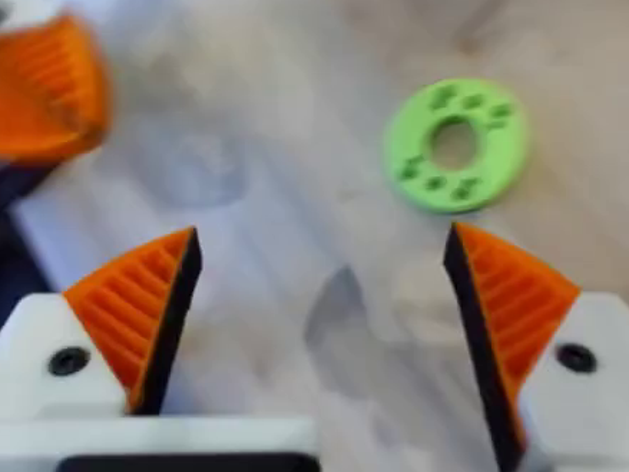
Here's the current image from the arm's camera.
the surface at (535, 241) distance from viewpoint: 35.0 cm.
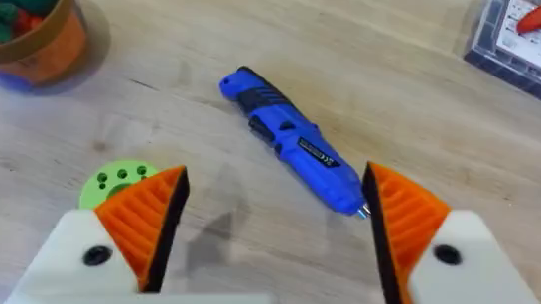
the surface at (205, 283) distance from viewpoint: 36.7 cm.
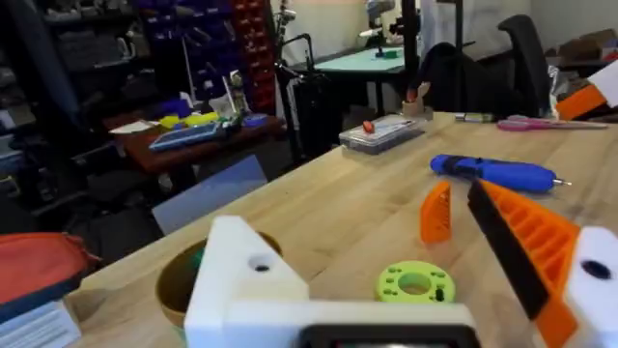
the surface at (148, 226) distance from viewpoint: 153.1 cm.
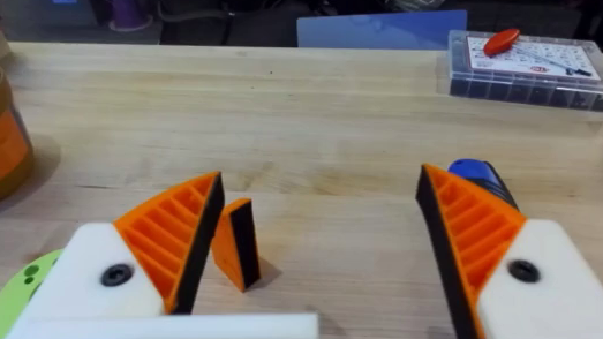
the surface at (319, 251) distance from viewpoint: 35.5 cm.
